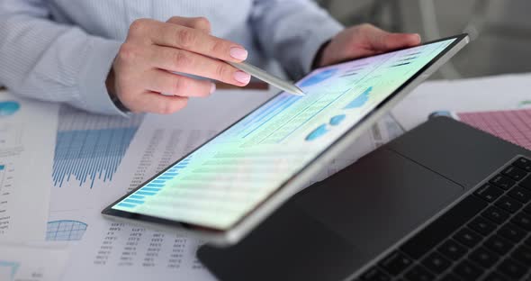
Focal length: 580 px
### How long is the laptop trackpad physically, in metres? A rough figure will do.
0.12 metres.

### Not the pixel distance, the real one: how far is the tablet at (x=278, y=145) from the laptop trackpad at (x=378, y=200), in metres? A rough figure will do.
0.10 metres.

